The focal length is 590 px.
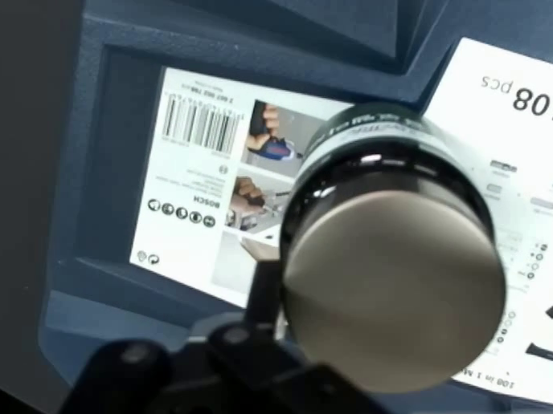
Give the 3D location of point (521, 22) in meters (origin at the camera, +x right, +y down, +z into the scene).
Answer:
(0.094, -0.071, 0.222)

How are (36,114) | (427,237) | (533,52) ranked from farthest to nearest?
(36,114) > (533,52) > (427,237)

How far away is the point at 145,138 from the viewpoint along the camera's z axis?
0.869 ft

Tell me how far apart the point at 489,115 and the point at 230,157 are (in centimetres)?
11.1

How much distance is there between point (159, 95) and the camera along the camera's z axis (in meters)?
0.26

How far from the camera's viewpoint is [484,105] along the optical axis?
0.768 feet

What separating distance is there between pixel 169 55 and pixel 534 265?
0.18 m

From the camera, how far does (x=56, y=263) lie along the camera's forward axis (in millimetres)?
293

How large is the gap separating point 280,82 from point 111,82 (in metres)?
0.07

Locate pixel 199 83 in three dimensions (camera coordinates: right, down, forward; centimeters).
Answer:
(-3.2, -5.2, 25.2)

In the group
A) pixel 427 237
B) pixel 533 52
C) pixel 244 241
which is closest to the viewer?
pixel 427 237

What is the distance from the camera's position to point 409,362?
5.79 inches

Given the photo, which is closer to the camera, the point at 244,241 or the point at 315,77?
the point at 315,77

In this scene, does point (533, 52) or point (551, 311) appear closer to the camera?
point (533, 52)

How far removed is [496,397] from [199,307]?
0.15m

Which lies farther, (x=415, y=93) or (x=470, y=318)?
(x=415, y=93)

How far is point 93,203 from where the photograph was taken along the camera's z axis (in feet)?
0.92

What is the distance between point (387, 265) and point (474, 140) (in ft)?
0.40

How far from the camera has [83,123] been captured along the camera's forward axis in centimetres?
26.7

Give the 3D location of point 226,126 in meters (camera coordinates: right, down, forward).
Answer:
(-0.021, -0.035, 0.256)

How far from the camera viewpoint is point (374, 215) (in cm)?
13.6

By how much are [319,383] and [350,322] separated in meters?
0.05

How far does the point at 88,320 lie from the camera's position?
0.992ft
